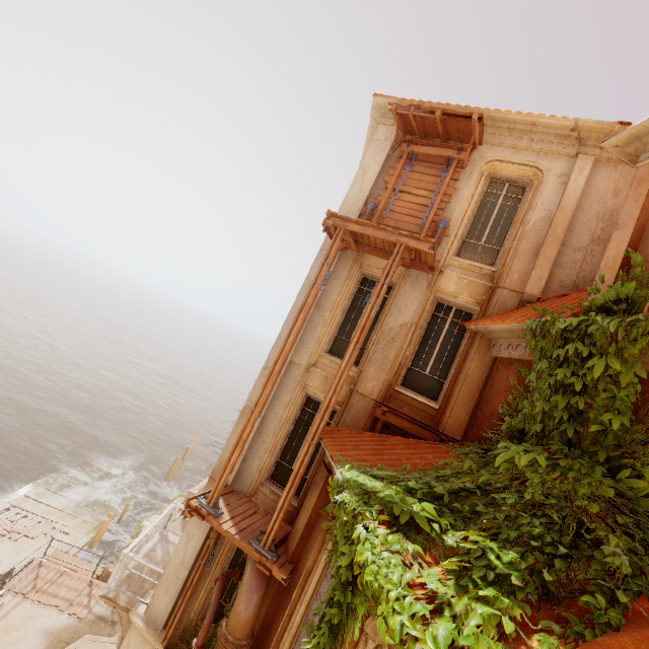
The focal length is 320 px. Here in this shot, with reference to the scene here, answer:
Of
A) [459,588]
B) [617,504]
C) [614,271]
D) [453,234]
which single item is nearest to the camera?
[459,588]

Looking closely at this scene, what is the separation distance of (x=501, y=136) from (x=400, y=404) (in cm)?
780

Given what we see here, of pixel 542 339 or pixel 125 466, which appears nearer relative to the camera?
pixel 542 339

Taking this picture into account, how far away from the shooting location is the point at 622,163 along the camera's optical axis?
7.89m

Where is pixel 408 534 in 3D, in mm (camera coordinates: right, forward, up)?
(935, 3627, -2352)

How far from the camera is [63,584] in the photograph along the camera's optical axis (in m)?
13.3

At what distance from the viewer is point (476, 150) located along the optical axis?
9117 millimetres

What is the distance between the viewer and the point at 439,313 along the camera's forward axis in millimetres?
8773

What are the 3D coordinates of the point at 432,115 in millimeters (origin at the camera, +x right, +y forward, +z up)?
(2668, 8016, 5173)

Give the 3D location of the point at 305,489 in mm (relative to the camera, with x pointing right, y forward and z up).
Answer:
(-485, 8391, -4261)

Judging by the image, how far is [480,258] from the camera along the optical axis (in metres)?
8.81

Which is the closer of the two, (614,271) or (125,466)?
(614,271)

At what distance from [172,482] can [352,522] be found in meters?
39.4

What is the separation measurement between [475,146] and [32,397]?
54699mm

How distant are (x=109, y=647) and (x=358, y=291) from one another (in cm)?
1558

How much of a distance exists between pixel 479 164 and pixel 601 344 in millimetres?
6345

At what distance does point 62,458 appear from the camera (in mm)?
32531

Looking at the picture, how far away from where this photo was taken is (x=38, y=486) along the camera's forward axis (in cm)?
2633

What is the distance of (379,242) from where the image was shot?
8383 mm

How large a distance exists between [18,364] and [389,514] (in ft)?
214

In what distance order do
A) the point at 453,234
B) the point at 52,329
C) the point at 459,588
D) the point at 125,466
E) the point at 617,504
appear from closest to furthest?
the point at 459,588, the point at 617,504, the point at 453,234, the point at 125,466, the point at 52,329

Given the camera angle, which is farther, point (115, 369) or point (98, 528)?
point (115, 369)

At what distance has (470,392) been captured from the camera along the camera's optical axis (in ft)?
25.2
